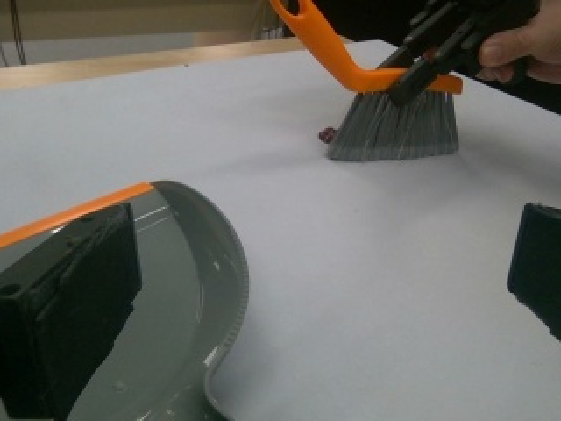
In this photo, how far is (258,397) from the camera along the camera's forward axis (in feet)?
0.548

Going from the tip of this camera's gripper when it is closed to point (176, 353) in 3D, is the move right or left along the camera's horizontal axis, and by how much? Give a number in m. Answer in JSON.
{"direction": "left", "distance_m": 0.059}

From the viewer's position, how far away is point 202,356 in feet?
0.502

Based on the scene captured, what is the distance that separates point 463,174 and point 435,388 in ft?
0.751

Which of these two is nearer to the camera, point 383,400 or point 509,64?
point 383,400

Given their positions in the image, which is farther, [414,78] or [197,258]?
[414,78]

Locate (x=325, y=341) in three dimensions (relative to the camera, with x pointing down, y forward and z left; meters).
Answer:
(0.067, 0.194, -0.023)

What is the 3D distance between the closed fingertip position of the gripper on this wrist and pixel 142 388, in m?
0.110

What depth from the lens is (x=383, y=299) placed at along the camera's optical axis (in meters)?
0.221

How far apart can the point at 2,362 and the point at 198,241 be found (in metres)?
0.164

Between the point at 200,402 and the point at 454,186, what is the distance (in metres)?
0.283

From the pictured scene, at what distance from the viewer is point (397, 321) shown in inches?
8.29

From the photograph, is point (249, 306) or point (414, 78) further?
point (414, 78)

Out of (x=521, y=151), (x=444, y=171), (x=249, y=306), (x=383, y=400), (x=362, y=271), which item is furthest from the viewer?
(x=521, y=151)

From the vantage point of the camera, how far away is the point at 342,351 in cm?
19.1

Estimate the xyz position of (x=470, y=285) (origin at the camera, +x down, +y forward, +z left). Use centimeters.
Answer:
(4.8, 24.2, -12.2)

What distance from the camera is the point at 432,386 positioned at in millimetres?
184

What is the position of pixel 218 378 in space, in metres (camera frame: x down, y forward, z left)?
(0.076, 0.171, 0.028)

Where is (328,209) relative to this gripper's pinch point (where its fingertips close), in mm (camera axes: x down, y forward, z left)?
(-3, 167, -24)

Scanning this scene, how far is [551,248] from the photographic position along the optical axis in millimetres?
80

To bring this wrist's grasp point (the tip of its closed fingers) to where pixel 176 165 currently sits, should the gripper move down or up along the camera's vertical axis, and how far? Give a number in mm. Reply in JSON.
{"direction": "up", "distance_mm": 36}

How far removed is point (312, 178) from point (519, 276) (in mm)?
225

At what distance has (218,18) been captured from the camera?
161.7 cm

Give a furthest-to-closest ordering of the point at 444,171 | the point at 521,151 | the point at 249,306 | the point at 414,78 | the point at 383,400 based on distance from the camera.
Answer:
the point at 521,151
the point at 444,171
the point at 414,78
the point at 249,306
the point at 383,400

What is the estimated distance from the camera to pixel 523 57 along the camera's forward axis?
321 mm

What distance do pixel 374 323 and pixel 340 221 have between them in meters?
0.083

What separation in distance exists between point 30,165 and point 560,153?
1.705 ft
